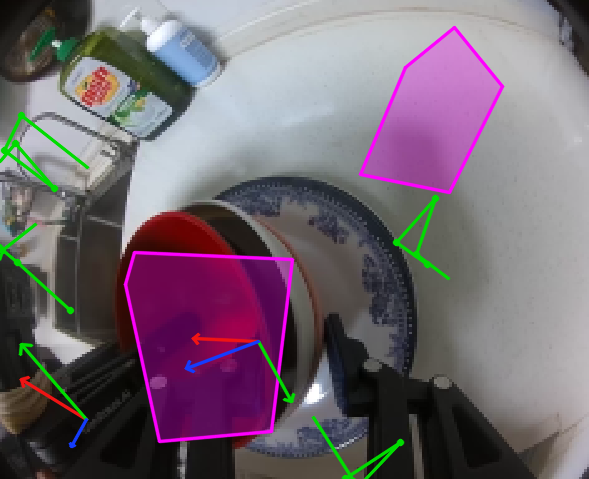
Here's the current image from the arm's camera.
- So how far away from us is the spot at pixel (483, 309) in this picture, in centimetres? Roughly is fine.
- 12 centimeters
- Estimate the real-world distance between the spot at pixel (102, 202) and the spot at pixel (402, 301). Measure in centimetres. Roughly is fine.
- 64 centimeters
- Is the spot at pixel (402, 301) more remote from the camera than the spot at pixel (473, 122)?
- no
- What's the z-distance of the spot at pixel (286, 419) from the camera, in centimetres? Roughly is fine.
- 14 centimeters
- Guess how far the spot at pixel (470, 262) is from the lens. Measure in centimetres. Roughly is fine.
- 13 centimeters
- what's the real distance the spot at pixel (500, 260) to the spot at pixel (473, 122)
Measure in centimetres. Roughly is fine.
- 12 centimeters
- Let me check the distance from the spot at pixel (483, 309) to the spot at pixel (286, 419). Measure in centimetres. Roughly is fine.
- 16 centimeters
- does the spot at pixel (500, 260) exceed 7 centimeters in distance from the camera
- yes
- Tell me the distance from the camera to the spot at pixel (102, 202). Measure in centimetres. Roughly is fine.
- 44 centimeters
